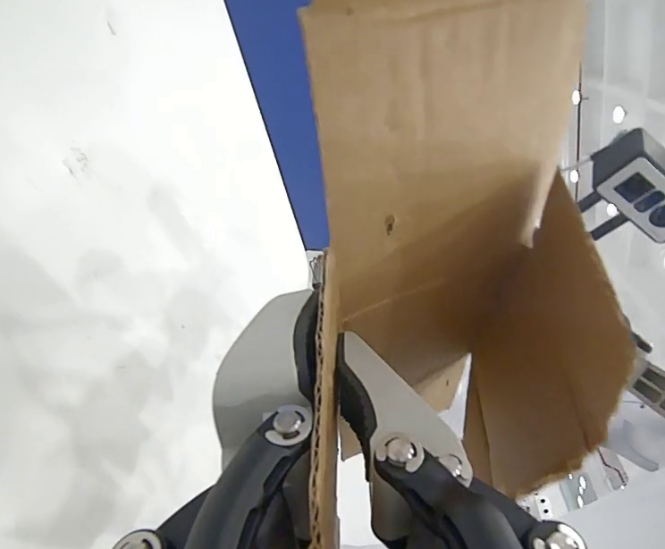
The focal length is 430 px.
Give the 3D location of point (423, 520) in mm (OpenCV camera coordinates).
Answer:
(16, 44, 71)

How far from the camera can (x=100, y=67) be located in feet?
1.10

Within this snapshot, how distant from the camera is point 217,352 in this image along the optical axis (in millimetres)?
408

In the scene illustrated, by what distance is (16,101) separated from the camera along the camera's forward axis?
0.26 meters

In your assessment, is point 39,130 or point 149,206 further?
point 149,206

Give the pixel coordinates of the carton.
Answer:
(426, 149)

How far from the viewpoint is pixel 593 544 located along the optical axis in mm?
341

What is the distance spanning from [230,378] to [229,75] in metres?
0.55

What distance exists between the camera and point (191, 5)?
0.51 metres

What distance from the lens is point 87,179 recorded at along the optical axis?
298mm

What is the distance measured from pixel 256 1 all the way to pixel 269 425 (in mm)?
1071

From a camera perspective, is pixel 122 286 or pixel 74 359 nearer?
pixel 74 359

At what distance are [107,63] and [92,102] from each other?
4.6 cm

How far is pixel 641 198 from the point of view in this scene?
23.7 cm

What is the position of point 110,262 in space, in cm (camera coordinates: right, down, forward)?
(-15.0, -0.8, 29.9)

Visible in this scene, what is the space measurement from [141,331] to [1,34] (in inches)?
7.51

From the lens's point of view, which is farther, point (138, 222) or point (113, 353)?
point (138, 222)

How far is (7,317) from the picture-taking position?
21.8 cm
